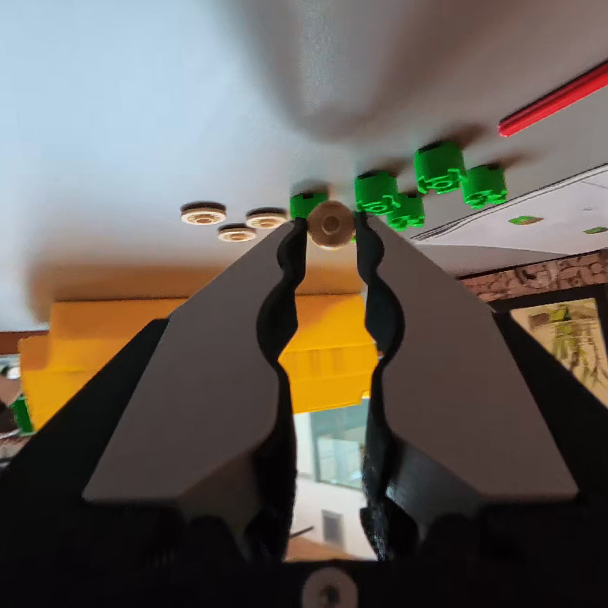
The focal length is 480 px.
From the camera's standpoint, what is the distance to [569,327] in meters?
0.364

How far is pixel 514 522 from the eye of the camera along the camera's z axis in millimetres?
62

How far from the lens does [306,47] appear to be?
0.094 meters

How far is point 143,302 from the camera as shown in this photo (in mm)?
383

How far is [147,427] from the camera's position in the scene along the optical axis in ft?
0.252

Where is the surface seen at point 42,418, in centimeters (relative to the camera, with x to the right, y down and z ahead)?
(-17.1, 7.3, 33.8)

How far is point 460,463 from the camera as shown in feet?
0.225

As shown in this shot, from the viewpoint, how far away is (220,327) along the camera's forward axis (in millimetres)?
95

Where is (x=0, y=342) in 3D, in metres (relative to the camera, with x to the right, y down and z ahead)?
(-0.333, 0.038, 0.565)

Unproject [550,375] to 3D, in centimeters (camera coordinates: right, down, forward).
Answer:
(4.3, 1.2, 8.1)

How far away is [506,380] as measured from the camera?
8.0 centimetres

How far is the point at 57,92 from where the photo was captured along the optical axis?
105mm
